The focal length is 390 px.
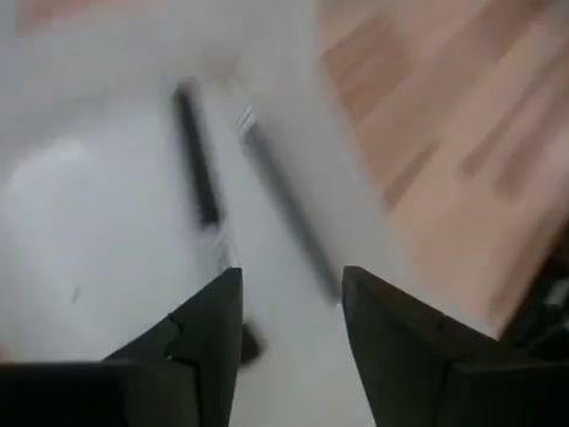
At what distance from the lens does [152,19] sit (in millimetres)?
183

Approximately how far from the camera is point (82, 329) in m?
0.158

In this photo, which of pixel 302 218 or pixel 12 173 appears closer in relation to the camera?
pixel 12 173

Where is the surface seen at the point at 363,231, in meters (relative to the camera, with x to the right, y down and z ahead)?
(0.047, 0.011, 0.233)

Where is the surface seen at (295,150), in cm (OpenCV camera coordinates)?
(0.6, -3.5, 21.5)

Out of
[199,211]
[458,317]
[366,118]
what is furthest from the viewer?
[458,317]

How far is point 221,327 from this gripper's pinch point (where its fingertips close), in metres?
0.042

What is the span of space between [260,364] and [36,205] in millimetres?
128

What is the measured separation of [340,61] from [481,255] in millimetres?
169

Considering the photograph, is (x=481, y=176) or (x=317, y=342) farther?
(x=481, y=176)

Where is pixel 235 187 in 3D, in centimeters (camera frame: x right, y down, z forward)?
(-2.5, -1.3, 19.6)

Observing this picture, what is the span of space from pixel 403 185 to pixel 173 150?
14.7 cm

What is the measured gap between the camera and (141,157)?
17.5 cm

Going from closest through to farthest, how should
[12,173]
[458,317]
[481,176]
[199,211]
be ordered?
[12,173]
[199,211]
[458,317]
[481,176]

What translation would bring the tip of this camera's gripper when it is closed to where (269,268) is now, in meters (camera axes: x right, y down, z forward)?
(-0.012, 0.009, 0.091)

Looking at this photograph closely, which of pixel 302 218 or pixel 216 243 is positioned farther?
pixel 302 218

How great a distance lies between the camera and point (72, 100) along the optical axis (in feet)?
0.536

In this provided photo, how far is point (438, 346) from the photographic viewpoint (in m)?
0.064

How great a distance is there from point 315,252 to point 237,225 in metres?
0.049

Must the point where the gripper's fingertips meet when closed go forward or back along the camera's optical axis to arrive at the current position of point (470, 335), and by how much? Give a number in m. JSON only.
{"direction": "back", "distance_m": 0.042}

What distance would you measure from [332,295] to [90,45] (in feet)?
0.574

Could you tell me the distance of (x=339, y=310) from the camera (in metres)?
0.219

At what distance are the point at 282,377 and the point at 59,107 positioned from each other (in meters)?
0.168

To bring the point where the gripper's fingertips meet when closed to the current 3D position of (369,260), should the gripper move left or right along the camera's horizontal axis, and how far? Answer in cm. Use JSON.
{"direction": "right", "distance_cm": 4.7}

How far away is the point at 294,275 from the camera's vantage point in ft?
0.681

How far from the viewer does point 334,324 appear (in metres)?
0.217

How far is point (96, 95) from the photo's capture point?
0.551ft
